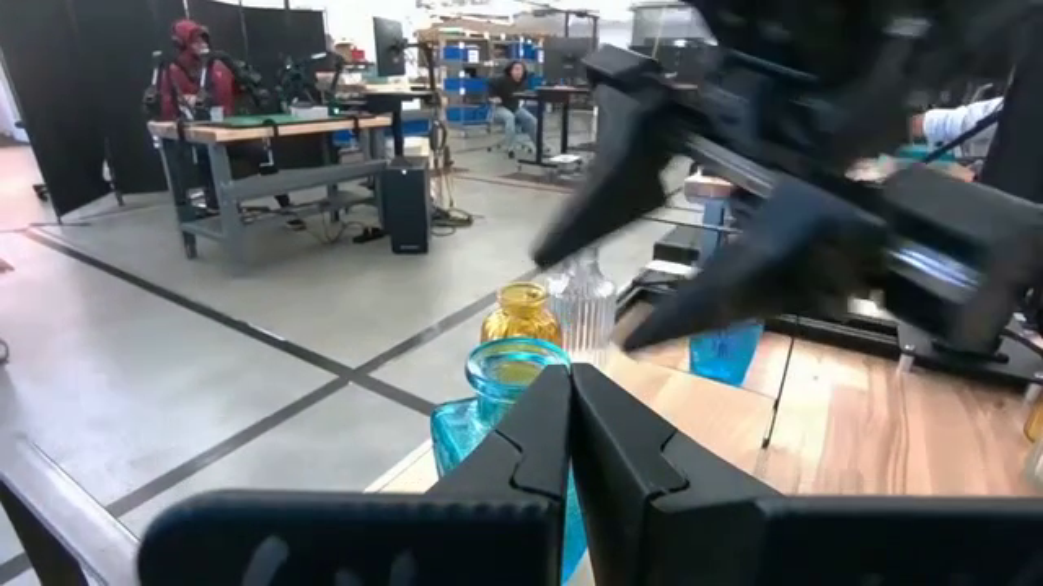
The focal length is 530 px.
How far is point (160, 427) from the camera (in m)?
1.781
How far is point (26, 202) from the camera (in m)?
4.441
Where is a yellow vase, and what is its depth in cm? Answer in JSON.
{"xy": [523, 318], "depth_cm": 34.0}
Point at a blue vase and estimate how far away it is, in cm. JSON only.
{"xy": [722, 350], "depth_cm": 51.5}
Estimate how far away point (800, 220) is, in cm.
15.6
